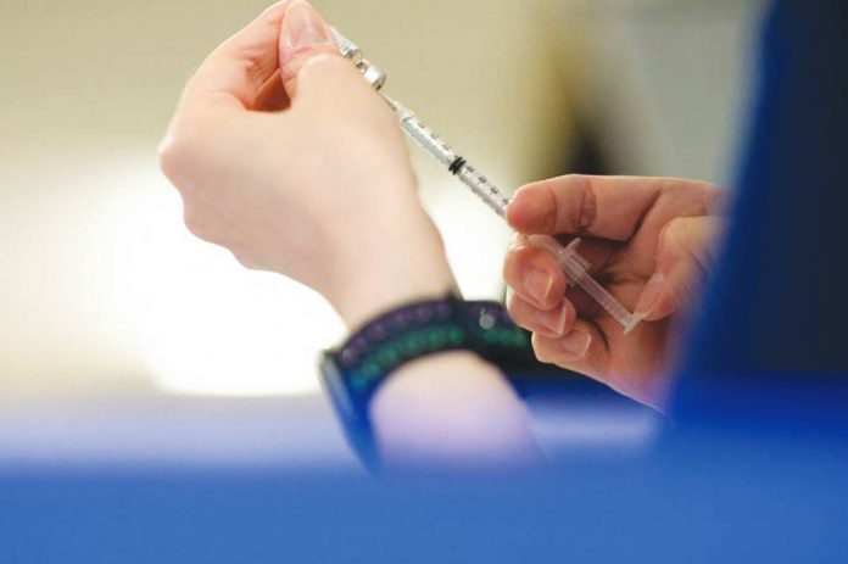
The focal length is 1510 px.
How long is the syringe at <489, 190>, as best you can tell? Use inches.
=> 5.6
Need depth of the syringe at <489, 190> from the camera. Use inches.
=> 20.4
